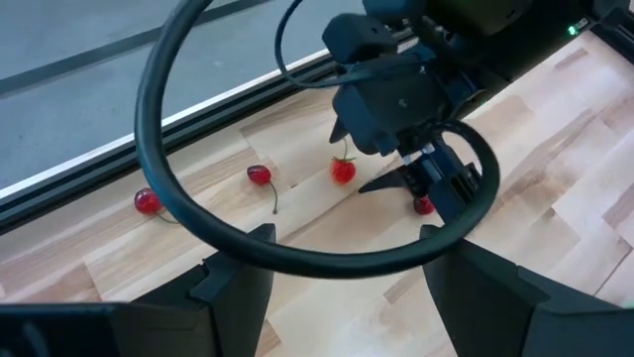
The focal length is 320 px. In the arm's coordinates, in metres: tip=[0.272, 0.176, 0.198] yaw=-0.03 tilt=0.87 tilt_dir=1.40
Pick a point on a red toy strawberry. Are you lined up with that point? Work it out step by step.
Red toy strawberry: pixel (342, 167)
Spot straight below the gripper: (295, 313)
Gap right in the image ≈ 0.042 m
Gap up in the image ≈ 0.140 m
Image right, in the arm's axes = (cos(yaw), sin(yaw)) = (cos(-0.03), sin(-0.03)) = (1.000, -0.030)
Image up, in the arm's axes = (-sin(yaw), cos(yaw)) = (0.030, 1.000)
Move = gap right × image right + gap up × image up = 0.042 × (1.000, -0.030) + 0.140 × (0.030, 1.000) = (0.046, 0.139) m
Target = tip + move = (0.272, 0.176) + (0.046, 0.139) = (0.318, 0.315) m
Length of the move = √(0.046² + 0.139²) = 0.146 m
Lined up (within 0.02 m)? 0.146 ≥ 0.02, so no
